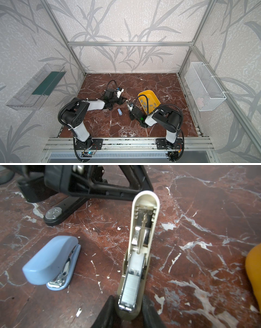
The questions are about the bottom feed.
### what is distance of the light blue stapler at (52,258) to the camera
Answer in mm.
approximately 94 mm

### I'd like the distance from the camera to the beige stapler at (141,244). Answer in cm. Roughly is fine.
approximately 9 cm

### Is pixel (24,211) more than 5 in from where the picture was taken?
yes

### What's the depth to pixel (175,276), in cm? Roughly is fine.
approximately 11 cm

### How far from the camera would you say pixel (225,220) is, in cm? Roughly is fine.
approximately 14 cm

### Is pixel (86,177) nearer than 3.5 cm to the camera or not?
no

